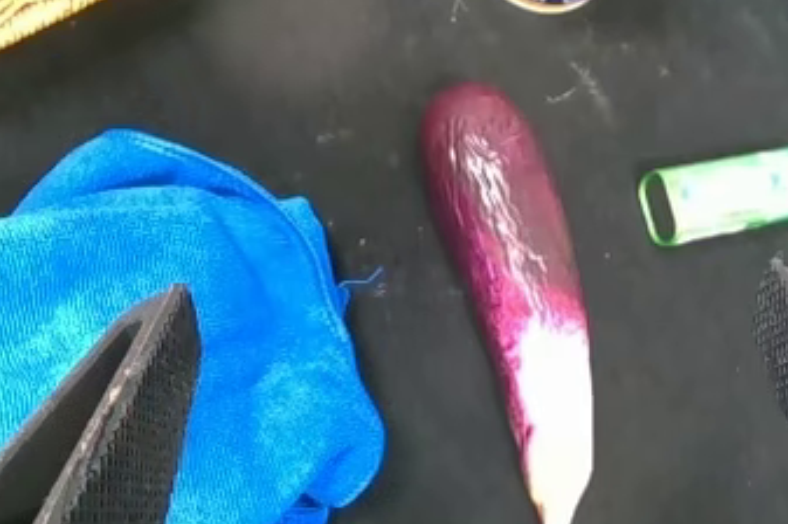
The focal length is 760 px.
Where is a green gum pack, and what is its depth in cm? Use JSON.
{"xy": [737, 192], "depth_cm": 31.3}
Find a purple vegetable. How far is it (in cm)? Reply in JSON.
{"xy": [515, 293], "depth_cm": 25.8}
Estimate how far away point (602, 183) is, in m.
0.313
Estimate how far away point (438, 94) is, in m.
0.281
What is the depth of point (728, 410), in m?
0.309
